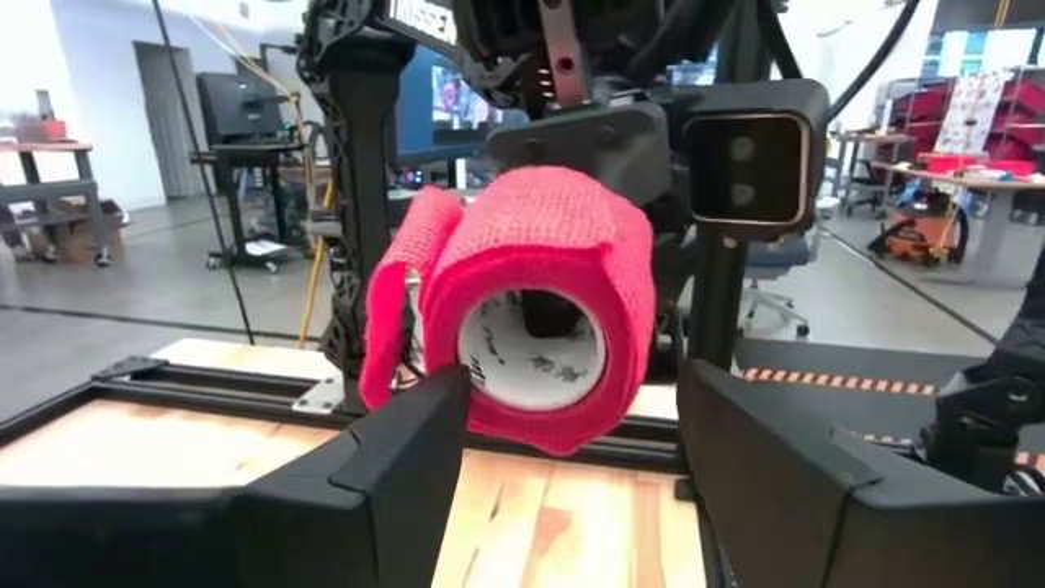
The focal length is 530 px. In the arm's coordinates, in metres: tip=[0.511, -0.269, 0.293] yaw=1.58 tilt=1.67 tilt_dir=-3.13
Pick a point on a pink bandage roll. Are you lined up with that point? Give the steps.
Pink bandage roll: pixel (549, 236)
Where the gripper would land, going straight down: (575, 391)
Offset right in the picture ≈ -0.007 m
Offset up in the picture ≈ -0.010 m (measured parallel to the ground, though from here the point appears above the landing spot)
Picture right, in the arm's axes = (cos(yaw), sin(yaw)) = (cos(1.58), sin(1.58)) = (-0.009, 1.000)
Picture up, in the arm's axes = (-sin(yaw), cos(yaw)) = (-1.000, -0.009)
Move = offset right × picture right + offset up × picture up = -0.007 × (-0.009, 1.000) + (-0.010) × (-1.000, -0.009) = (0.010, -0.007) m
Goal = tip + move = (0.511, -0.269) + (0.010, -0.007) = (0.521, -0.276) m
Length of the move = √(0.010² + (-0.007)²) = 0.012 m
Lined up (within 0.02 m)? 0.012 < 0.02, so yes
